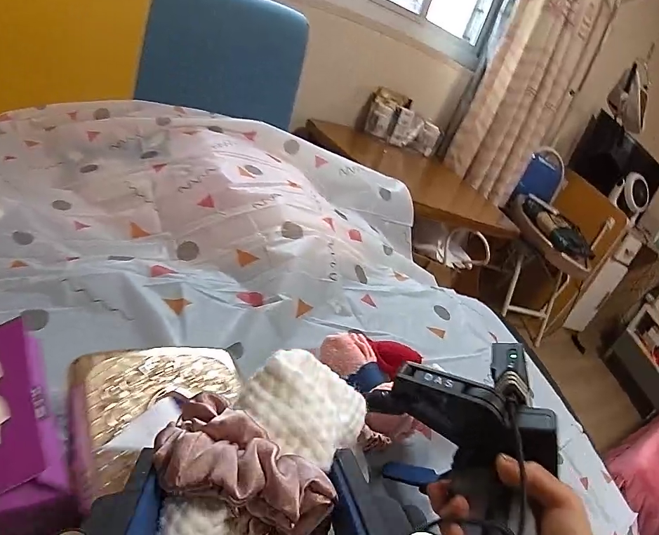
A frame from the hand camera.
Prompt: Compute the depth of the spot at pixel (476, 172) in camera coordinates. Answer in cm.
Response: 152.0 cm

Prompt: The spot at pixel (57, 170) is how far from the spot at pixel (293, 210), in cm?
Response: 41.1 cm

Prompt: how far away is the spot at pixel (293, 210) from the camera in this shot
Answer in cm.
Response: 60.3 cm

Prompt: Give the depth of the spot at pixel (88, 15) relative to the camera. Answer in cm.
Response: 68.7 cm

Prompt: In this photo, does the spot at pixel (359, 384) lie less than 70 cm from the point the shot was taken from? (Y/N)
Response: Y

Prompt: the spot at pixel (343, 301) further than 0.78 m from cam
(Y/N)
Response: N

